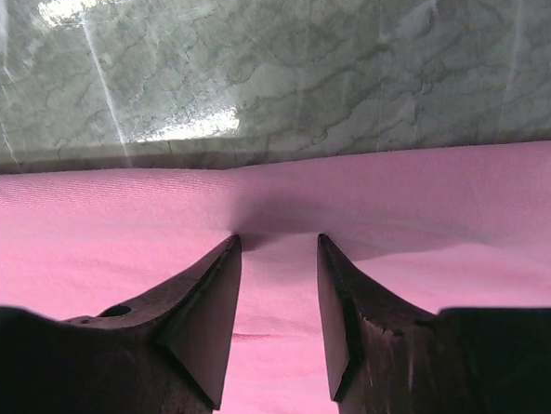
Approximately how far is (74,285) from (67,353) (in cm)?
16.8

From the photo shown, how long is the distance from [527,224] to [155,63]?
142mm

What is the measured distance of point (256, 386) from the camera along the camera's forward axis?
0.23 m

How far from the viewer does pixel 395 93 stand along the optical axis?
0.11 meters

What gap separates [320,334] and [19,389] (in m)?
0.17

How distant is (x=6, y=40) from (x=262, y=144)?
0.278 feet

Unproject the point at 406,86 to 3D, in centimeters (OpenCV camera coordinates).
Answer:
(3.9, -3.6, 10.7)

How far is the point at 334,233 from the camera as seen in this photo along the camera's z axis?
0.484 feet

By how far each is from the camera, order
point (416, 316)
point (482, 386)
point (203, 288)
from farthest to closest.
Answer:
point (203, 288) > point (416, 316) > point (482, 386)

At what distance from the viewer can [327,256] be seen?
0.12 metres

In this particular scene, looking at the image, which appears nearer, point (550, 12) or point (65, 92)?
point (550, 12)

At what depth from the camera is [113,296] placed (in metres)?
0.19

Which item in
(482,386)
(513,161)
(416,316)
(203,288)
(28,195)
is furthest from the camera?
(28,195)

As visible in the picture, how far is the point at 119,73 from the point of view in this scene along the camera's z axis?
116 millimetres

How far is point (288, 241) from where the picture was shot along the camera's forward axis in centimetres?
15.4

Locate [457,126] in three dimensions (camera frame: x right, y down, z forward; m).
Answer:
(0.058, -0.026, 0.112)

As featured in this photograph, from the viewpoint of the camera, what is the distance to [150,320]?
70 mm

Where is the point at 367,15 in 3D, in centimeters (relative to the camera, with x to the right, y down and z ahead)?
(2.5, -5.2, 9.6)

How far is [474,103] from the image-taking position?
107mm

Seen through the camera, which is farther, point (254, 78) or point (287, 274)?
point (287, 274)

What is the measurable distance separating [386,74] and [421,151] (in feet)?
0.10

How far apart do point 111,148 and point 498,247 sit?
0.504 ft
